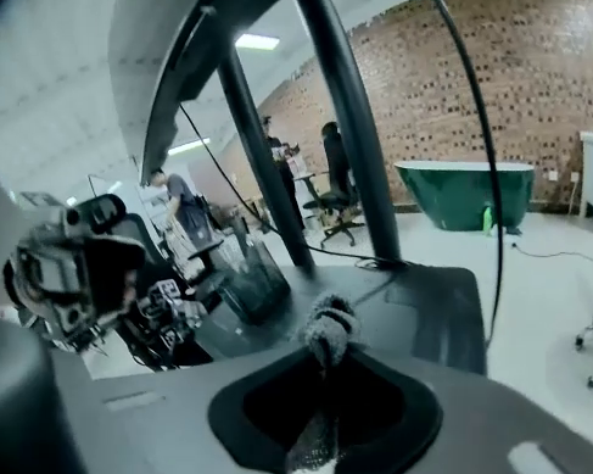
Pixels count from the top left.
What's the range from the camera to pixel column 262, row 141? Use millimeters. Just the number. 342
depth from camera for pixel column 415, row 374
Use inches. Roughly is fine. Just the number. 2
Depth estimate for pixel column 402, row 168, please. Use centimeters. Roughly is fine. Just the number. 148
